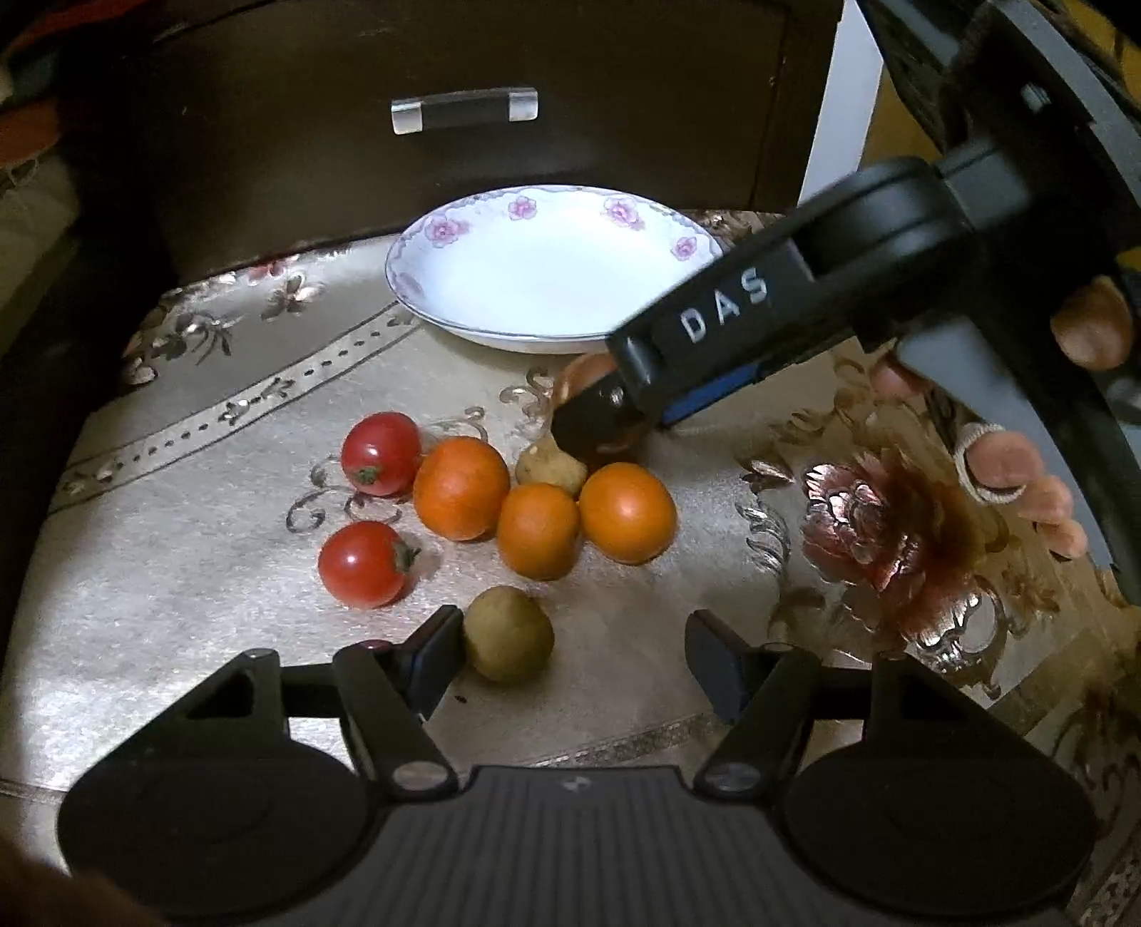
Query: quick depth q: does the green-brown round fruit at <508, 635> need to go farther from the cam or closer to the cam to get to the white floral plate at <517, 268>?
(1) closer
(2) farther
Result: (2) farther
Query: To reach where the green-brown round fruit at <508, 635> sits, must the metal handle move closer to the camera or farther from the camera?
(1) closer
(2) farther
Result: (1) closer
Query: On the screen, to get to the green-brown round fruit at <508, 635>, which vertical direction does the metal handle need to take?
(1) up
(2) down
Result: (2) down
Query: Compared with the white floral plate at <517, 268>, is the green-brown round fruit at <508, 635> down or up in the picture?
(1) up
(2) down
Result: (2) down
